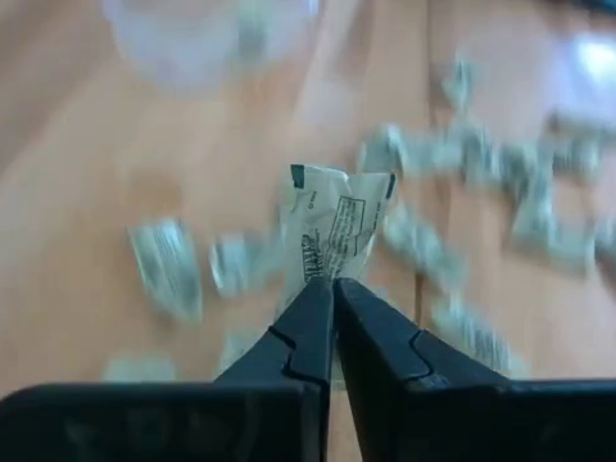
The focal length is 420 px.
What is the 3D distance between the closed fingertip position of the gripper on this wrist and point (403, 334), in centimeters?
3.5

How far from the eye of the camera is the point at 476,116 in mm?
333

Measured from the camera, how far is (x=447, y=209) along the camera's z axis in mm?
265

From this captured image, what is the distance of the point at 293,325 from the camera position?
7.8cm

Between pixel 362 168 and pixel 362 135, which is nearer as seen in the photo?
pixel 362 168

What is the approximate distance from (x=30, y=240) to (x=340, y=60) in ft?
0.841

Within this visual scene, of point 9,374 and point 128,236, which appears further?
point 128,236

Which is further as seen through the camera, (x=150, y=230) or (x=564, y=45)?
(x=564, y=45)

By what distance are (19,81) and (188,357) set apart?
206 millimetres

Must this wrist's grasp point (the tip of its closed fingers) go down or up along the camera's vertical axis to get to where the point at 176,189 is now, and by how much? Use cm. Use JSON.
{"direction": "up", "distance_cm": 4.1}

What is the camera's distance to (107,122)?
0.248 m

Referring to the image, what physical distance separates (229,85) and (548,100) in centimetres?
28.1

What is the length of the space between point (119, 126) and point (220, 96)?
0.069 m

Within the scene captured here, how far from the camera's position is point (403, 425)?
6.3 cm

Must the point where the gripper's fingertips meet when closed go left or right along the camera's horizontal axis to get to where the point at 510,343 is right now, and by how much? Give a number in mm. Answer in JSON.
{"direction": "right", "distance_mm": 96}

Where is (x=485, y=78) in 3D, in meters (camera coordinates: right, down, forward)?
(0.157, -0.134, 0.369)

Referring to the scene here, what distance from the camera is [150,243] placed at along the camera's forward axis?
0.666 ft

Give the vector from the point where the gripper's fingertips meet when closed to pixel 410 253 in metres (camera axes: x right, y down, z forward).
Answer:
(0.047, -0.006, 0.123)

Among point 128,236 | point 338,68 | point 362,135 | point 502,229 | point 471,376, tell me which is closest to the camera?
point 471,376

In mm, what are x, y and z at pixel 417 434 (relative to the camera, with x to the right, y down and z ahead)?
(15, 28, 58)

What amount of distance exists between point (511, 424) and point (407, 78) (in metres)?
0.343

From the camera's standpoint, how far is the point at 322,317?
83 mm

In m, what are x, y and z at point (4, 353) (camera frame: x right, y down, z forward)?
(-0.122, 0.049, 0.165)

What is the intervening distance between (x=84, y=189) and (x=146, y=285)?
0.069 metres

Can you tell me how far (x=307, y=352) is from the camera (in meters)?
0.068

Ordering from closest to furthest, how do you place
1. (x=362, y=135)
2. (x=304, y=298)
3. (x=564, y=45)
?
(x=304, y=298) → (x=362, y=135) → (x=564, y=45)

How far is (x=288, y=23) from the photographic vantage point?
353 millimetres
